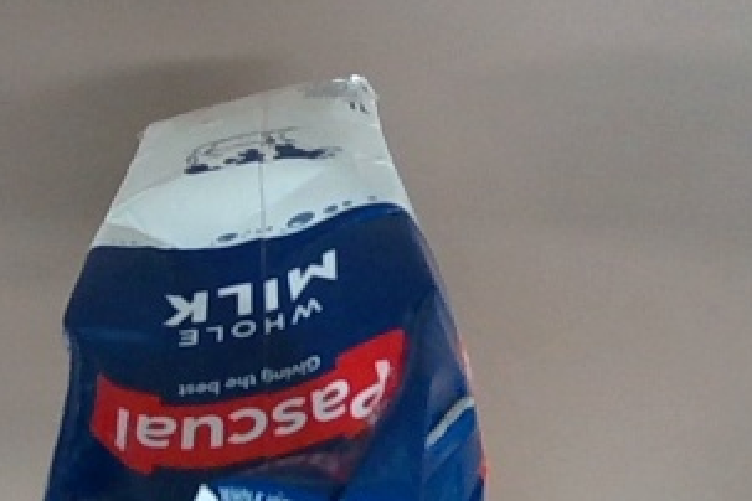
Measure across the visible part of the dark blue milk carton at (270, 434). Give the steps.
Physical size ~ 6.3 cm
Endpoints: (47, 492), (468, 384)
Size in pixels = sqrt((468 - 47)**2 + (492 - 384)**2) = 435 px
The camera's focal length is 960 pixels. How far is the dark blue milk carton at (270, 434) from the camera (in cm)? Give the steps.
Distance from the camera = focal length * physical size / size in pixels = 960 * 6.3 / 435 = 13.9 cm
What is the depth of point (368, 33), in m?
0.454
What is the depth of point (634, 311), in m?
0.501
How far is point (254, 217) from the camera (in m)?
0.172
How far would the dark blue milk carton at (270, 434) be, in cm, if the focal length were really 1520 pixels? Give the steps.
Distance from the camera = focal length * physical size / size in pixels = 1520 * 6.3 / 435 = 22.0 cm
